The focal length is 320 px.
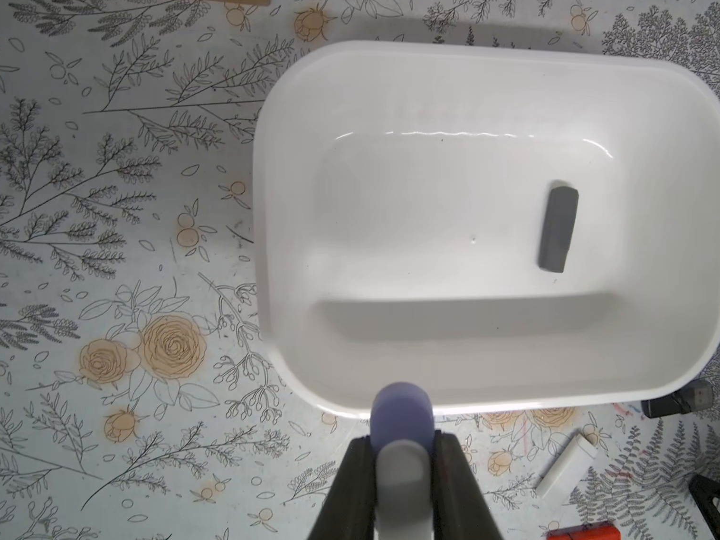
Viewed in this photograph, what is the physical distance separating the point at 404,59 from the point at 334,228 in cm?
9.7

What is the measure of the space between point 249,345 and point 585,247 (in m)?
0.232

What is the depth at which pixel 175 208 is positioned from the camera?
0.209 m

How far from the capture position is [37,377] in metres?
0.216

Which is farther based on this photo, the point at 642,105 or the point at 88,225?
the point at 88,225

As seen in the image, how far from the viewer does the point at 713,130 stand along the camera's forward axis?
0.160 meters

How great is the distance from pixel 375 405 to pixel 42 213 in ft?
0.773

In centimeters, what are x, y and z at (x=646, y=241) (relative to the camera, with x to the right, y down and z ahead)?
(20.2, -1.8, 20.3)

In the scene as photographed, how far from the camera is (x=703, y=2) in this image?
193mm

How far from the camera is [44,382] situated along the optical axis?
216mm

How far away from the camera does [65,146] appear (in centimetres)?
20.6

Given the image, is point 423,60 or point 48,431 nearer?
point 423,60

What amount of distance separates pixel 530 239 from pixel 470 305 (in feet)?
0.190

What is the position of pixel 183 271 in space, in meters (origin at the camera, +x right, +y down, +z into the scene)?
(-0.107, 0.001, 0.211)

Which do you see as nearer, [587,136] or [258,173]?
[258,173]

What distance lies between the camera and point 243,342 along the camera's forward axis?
21.4cm

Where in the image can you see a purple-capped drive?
[401,415]

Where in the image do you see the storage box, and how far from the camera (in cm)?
(268, 218), 15.7 cm

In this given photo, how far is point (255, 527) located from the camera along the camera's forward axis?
223 mm
